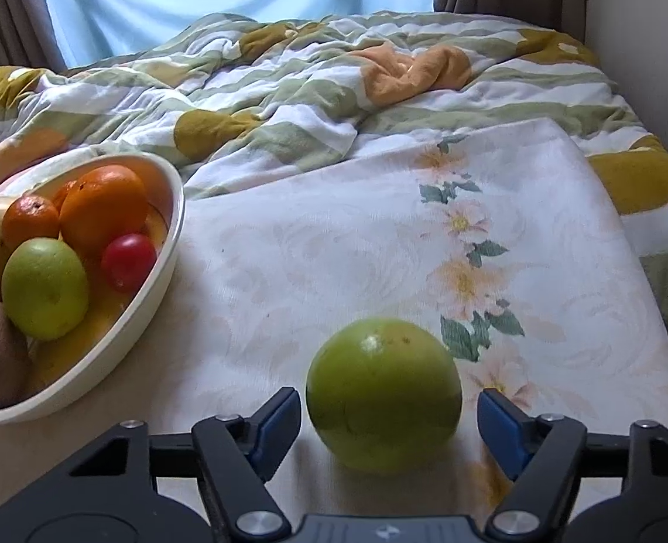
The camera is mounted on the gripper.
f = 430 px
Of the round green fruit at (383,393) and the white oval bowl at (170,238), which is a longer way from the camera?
The white oval bowl.
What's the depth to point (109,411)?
Roughly 7.1 in.
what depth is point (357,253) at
Roughly 8.6 in.
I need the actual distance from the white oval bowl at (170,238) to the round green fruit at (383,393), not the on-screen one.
Roughly 5.3 in.
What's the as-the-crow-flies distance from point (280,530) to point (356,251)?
Roughly 6.8 in.
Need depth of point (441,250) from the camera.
Roughly 8.4 in.
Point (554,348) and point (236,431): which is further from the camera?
Point (554,348).
